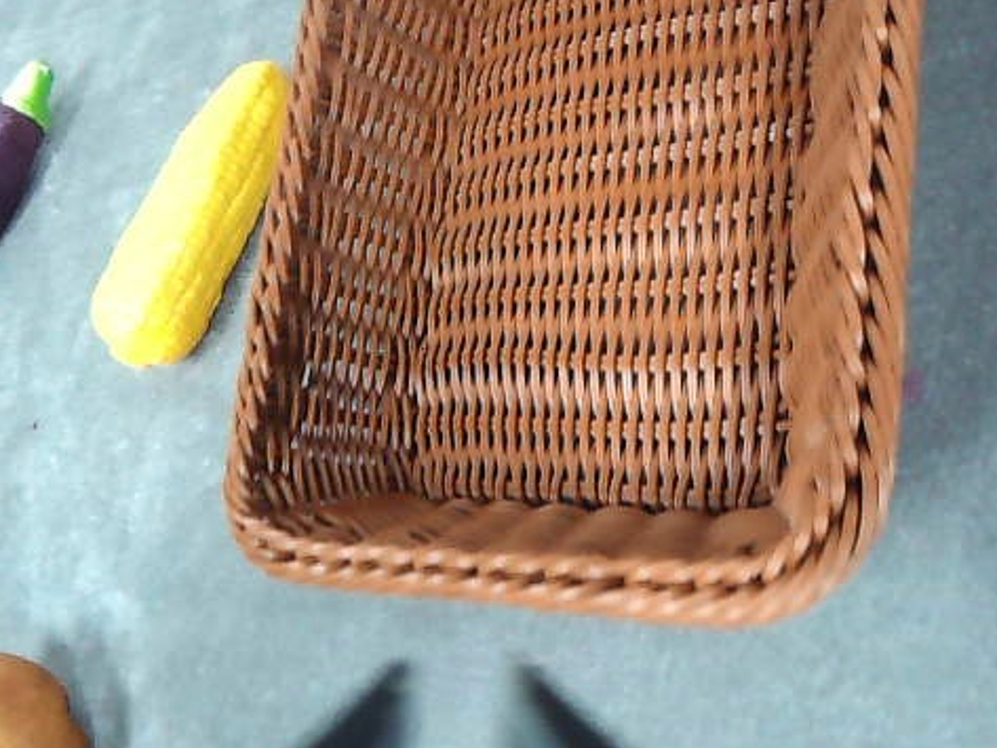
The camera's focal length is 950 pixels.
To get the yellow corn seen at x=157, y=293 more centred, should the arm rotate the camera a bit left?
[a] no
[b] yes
b
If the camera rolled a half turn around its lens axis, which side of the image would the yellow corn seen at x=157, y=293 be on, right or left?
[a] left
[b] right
b
